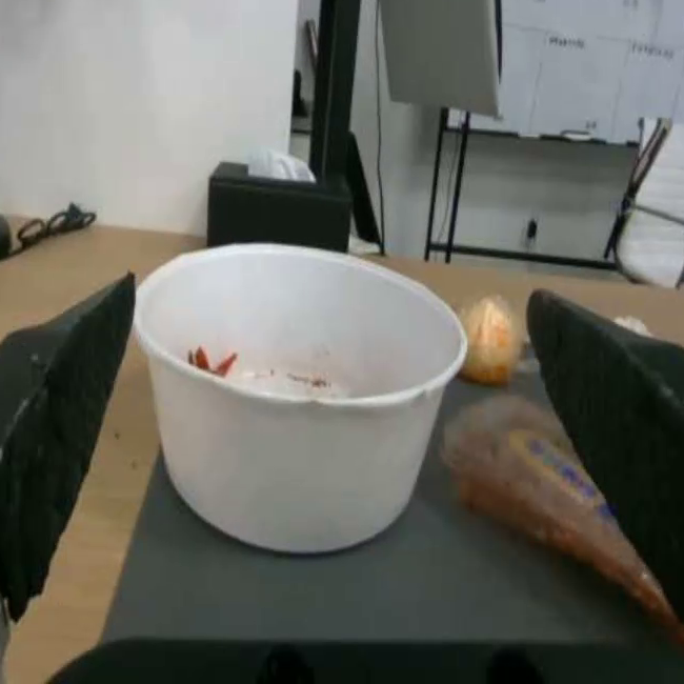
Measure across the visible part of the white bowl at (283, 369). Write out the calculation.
Physical span ≈ 22.0 cm
Opposite edges: (221, 530), (328, 253)
Span in the image = √((328 - 221)² + (530 - 253)²) = 297 px
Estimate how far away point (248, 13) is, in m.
0.77
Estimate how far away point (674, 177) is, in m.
2.34
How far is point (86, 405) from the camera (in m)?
0.10
